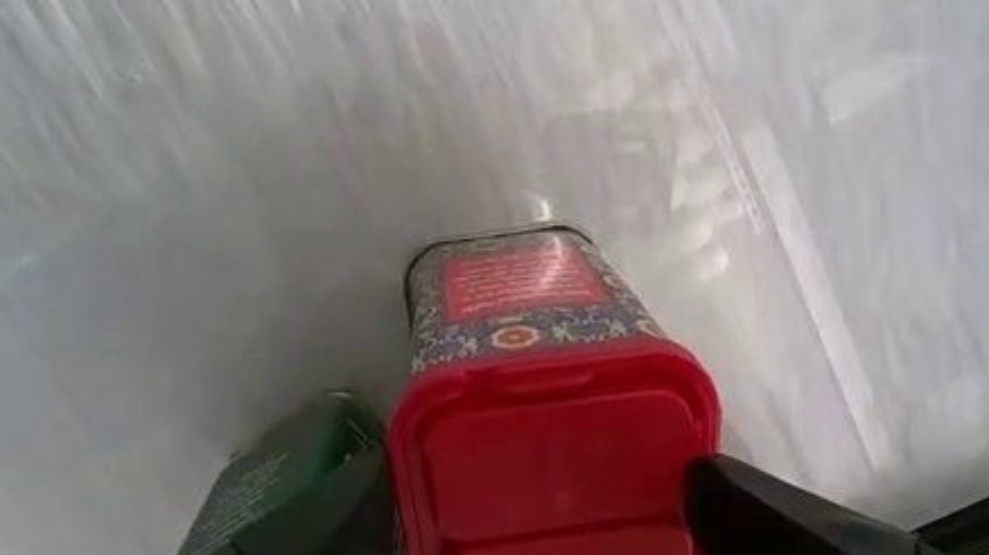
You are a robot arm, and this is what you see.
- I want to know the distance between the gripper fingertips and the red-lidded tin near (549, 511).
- Roughly 0.7 centimetres
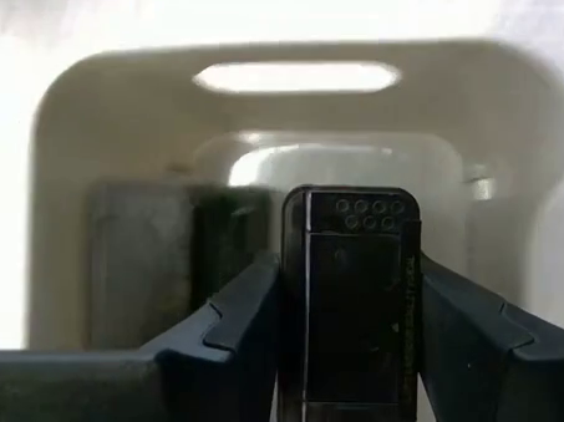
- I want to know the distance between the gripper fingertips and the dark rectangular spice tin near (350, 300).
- Roughly 2.4 centimetres
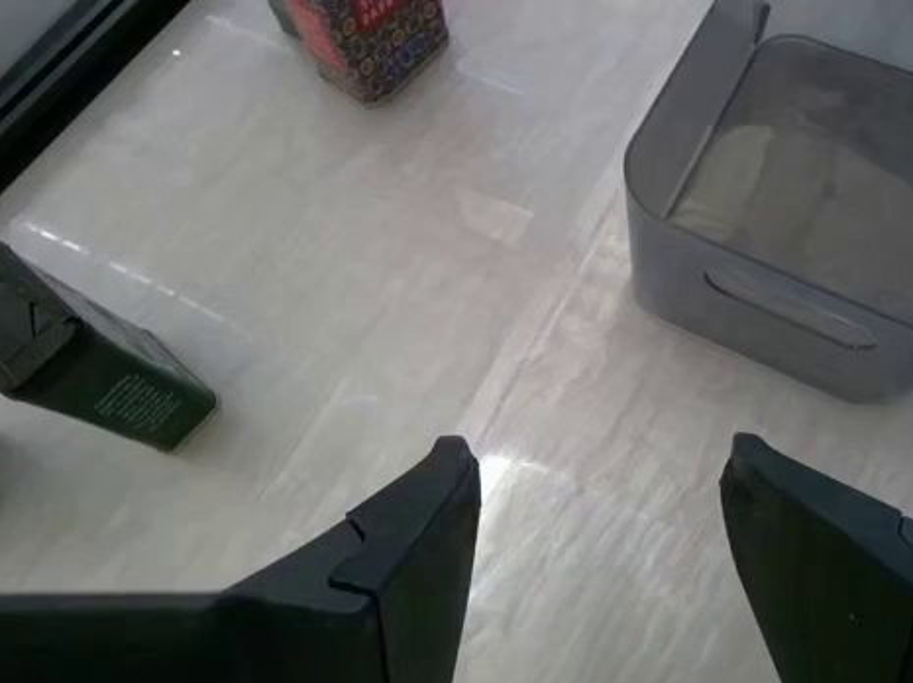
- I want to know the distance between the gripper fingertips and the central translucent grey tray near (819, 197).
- Roughly 23.7 centimetres
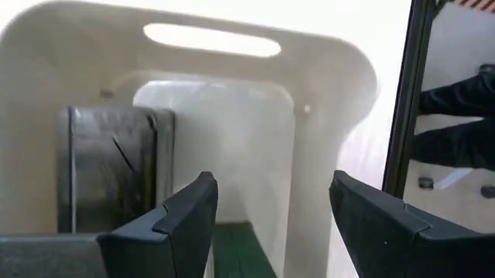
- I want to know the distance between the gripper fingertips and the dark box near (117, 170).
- Roughly 6.1 centimetres
